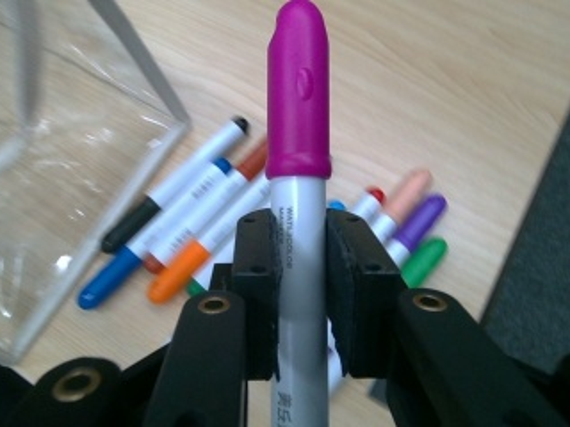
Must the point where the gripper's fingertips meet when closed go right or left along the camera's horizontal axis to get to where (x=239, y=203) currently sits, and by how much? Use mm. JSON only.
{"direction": "left", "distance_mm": 34}

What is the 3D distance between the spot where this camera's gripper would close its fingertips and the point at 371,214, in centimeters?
16.0

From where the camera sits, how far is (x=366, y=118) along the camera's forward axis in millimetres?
301

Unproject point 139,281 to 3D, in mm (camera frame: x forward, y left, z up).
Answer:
(255, 98, -46)

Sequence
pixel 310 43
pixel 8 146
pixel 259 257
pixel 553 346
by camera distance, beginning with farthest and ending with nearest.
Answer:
1. pixel 553 346
2. pixel 8 146
3. pixel 310 43
4. pixel 259 257

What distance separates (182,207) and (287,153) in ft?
0.553

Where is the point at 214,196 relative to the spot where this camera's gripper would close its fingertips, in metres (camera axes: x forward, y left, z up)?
(0.150, 0.051, 0.018)

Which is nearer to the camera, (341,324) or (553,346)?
(341,324)

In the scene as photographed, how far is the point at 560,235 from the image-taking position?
96.3cm

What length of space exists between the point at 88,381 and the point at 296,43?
0.313 feet

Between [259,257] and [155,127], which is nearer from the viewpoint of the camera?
[259,257]

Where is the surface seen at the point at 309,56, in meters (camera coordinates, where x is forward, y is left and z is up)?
(0.108, -0.007, 0.044)

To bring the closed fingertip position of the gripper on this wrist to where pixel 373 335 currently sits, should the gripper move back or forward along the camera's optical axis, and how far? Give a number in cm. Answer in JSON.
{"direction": "back", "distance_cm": 3.4}

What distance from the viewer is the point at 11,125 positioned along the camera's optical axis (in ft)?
0.951

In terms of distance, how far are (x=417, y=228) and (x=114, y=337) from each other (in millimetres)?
210

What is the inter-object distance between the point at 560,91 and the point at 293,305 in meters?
0.325

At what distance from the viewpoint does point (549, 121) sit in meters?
0.304

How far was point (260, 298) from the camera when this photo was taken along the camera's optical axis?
0.077 meters

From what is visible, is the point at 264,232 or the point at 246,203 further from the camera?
the point at 246,203

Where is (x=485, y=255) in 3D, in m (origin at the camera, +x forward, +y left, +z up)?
(0.269, -0.136, -0.028)

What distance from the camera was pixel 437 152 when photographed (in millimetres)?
294

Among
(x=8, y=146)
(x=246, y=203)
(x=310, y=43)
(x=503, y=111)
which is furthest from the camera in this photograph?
(x=503, y=111)

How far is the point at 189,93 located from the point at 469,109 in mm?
219

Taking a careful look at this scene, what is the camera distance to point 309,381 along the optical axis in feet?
0.315

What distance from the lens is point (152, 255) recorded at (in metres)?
0.248

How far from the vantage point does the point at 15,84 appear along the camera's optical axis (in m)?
0.302
